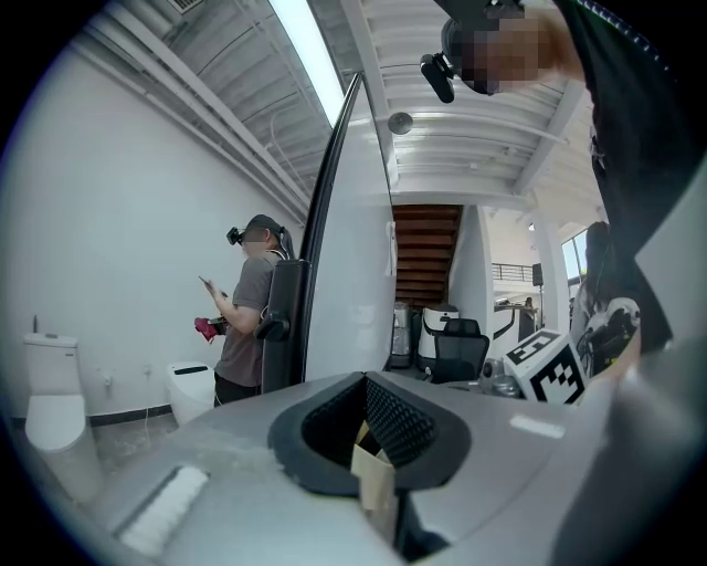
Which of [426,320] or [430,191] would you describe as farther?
[426,320]

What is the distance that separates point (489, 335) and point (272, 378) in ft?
6.870

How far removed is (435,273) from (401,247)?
35.34 inches

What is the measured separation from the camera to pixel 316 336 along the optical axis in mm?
171

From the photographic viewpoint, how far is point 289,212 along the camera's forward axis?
243.3 centimetres

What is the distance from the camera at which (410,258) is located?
2.845 meters

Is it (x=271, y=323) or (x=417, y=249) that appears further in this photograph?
(x=417, y=249)

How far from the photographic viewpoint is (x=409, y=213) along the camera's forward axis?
2268 millimetres

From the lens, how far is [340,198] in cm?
21.8

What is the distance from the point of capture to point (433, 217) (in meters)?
2.268

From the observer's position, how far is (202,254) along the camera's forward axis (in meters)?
1.265

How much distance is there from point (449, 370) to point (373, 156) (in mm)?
1752

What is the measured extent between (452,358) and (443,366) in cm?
11.8

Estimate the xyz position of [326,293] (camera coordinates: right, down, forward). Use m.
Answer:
(-0.035, 0.010, 0.193)

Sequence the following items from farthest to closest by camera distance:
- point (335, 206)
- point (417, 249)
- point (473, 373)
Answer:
point (417, 249), point (473, 373), point (335, 206)

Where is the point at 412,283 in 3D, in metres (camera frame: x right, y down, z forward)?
(1.113, -0.035, 3.197)

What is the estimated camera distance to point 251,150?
1.271 m
